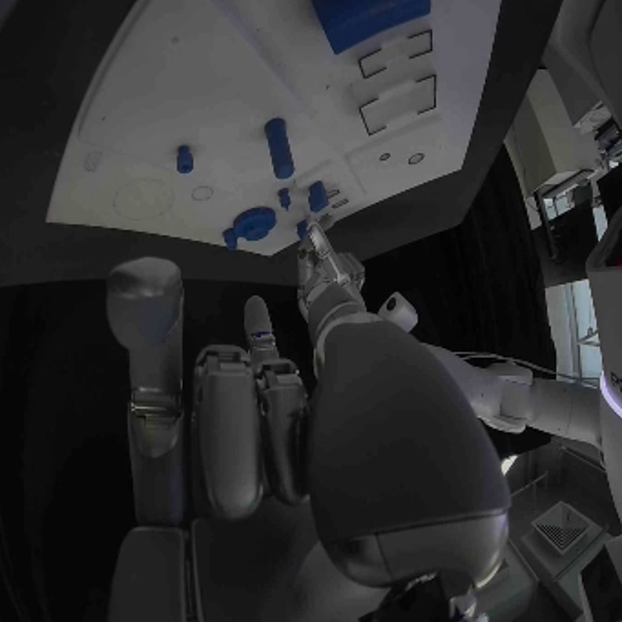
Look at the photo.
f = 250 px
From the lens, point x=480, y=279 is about 125.2 centimetres away.
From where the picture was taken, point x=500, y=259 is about 118.3 centimetres away.
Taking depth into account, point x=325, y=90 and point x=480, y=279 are 146.8 centimetres apart.
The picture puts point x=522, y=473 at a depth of 172.5 centimetres.
